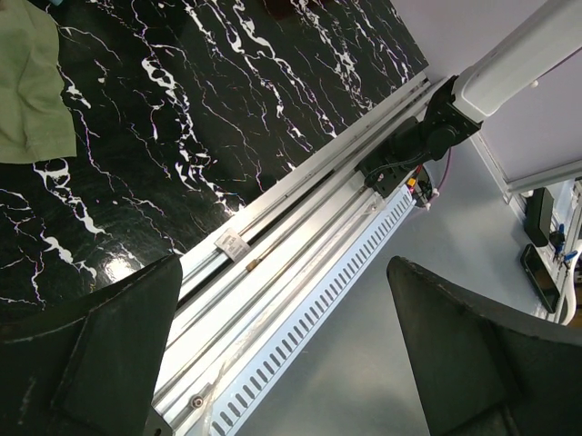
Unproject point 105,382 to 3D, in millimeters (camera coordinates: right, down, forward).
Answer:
(-47, 41, 88)

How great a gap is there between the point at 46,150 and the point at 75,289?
0.126 metres

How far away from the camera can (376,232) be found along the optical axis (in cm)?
53.2

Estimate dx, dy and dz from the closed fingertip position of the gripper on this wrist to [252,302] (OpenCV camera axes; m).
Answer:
(-0.043, 0.072, 0.247)

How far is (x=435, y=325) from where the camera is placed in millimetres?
105

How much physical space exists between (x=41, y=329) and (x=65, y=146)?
0.308 metres

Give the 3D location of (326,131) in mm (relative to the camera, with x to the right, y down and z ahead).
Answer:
(50, -134, 528)

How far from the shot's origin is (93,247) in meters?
0.323

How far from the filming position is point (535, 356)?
0.205 feet

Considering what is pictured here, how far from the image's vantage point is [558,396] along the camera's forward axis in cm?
5.9

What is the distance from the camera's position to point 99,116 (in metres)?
0.355

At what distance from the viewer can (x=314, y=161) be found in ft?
1.644

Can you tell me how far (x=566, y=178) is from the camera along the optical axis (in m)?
0.725

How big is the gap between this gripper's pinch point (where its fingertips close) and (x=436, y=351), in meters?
0.066

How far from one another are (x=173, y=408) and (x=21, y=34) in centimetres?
33.9

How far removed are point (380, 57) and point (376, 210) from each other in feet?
1.028

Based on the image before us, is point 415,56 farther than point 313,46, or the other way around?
point 415,56

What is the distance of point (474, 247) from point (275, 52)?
498mm

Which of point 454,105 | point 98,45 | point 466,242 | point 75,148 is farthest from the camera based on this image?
point 466,242

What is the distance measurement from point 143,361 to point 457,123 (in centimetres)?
48.6

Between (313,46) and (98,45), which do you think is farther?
(313,46)

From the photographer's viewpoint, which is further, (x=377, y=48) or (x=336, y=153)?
(x=377, y=48)

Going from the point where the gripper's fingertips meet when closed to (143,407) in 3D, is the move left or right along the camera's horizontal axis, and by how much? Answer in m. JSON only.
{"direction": "left", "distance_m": 0.045}

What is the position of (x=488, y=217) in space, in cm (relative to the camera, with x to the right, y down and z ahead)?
(40.5, -0.8, 72.6)

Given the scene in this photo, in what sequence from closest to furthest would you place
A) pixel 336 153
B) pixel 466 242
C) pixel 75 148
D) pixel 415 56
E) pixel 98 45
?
pixel 75 148
pixel 98 45
pixel 336 153
pixel 466 242
pixel 415 56

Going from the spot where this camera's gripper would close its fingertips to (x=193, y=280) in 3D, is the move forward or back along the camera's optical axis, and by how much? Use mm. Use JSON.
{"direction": "forward", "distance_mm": 219}

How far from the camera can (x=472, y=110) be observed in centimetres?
45.3
